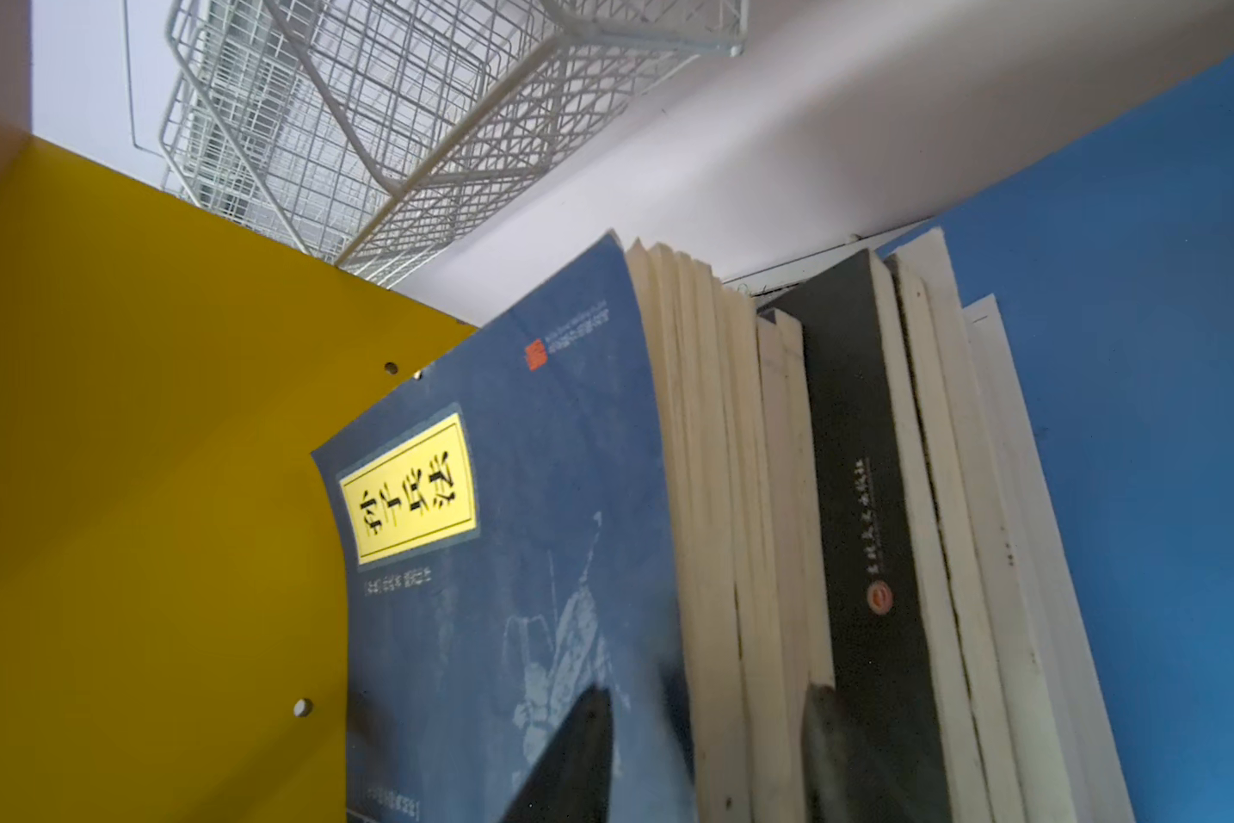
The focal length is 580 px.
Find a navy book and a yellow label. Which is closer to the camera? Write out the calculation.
Navy book: pixel (498, 485), depth ≈ 15.2 cm
Yellow label: pixel (412, 506), depth ≈ 18.6 cm
Compare the depths: 15.2 < 18.6
Closer to the camera: navy book
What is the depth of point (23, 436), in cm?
17.7
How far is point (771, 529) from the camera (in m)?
0.128
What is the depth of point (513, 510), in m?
0.147
